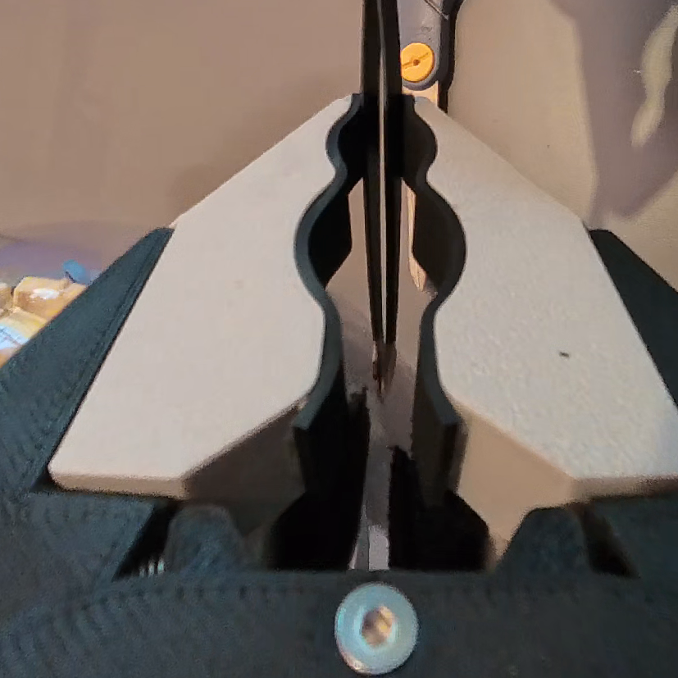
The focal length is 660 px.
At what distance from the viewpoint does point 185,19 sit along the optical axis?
0.335 meters

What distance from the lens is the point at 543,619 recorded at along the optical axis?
0.056 meters

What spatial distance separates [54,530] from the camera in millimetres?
67

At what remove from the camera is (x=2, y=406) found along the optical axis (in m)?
0.077

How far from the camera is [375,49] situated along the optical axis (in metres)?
0.115

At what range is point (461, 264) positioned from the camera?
0.088 metres

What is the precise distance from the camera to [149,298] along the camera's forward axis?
0.283 ft

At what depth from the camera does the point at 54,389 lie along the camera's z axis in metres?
0.078
